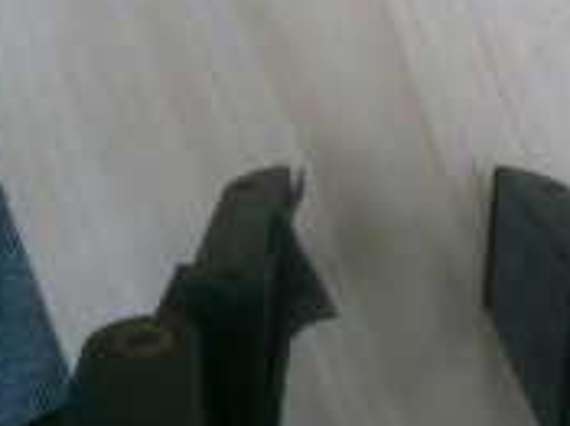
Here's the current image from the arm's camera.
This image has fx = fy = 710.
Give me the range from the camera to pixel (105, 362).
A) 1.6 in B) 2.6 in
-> B
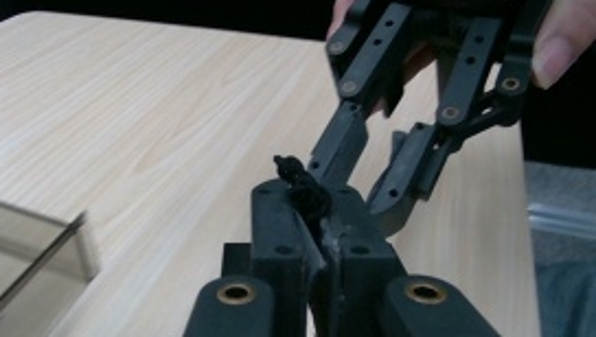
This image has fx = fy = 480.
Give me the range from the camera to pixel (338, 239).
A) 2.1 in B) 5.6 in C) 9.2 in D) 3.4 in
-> D
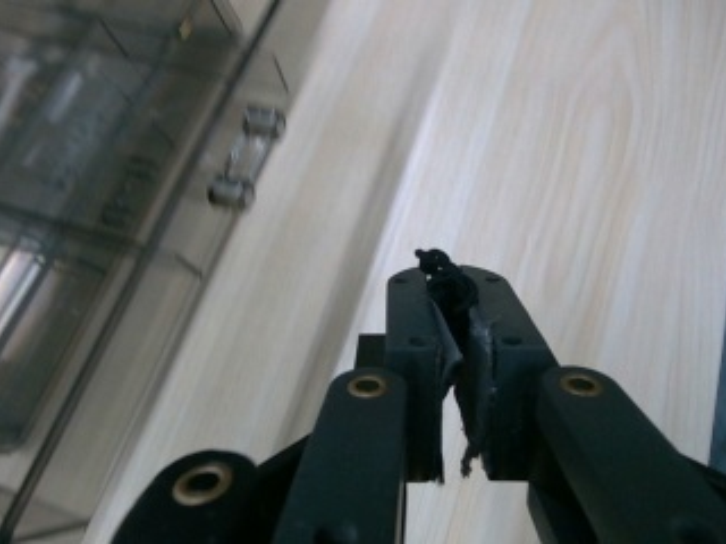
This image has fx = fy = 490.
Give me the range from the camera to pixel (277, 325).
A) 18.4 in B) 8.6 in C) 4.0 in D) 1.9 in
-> B
